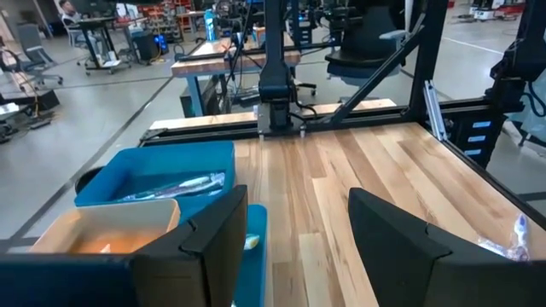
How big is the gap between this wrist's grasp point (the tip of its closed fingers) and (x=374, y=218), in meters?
0.033

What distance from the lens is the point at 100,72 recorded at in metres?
5.447

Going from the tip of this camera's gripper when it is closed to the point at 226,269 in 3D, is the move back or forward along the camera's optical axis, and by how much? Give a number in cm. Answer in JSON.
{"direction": "back", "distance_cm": 3.3}

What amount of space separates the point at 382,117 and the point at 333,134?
0.150 metres

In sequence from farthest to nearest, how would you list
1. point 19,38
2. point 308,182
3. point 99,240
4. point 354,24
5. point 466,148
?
point 19,38
point 354,24
point 466,148
point 308,182
point 99,240

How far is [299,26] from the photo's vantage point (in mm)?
2224

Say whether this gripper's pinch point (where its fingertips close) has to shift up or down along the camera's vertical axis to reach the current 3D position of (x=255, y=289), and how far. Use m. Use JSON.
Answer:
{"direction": "down", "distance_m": 0.154}

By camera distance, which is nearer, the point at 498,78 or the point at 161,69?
the point at 498,78

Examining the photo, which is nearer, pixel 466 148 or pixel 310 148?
pixel 310 148

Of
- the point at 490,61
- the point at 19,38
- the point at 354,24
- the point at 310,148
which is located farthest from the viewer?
the point at 19,38

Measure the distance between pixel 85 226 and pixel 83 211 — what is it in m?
0.027

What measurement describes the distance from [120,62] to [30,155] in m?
3.382

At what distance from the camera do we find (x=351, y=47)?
2.047 m

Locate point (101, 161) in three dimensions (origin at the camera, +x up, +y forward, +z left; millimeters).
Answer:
(-53, 2515, 1592)

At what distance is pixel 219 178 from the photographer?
56.3 centimetres

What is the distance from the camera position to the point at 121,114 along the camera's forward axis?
3498 millimetres

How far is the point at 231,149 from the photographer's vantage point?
59.1cm

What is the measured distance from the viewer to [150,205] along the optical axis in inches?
17.15

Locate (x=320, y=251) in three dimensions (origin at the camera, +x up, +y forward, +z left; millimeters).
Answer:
(-141, 407, -68)

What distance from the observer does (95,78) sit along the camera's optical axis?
5088 mm

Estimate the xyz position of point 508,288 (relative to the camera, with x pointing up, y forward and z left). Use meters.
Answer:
(-0.020, 0.042, -0.036)

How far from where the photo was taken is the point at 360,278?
0.363 meters

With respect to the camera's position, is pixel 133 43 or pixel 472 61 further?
pixel 133 43

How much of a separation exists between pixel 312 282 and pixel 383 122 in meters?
0.509

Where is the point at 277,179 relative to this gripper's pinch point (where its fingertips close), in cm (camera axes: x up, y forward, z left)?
(-3.0, 46.2, 0.4)

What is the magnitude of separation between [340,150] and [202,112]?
4.420ft

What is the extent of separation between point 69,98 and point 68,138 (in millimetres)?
1776
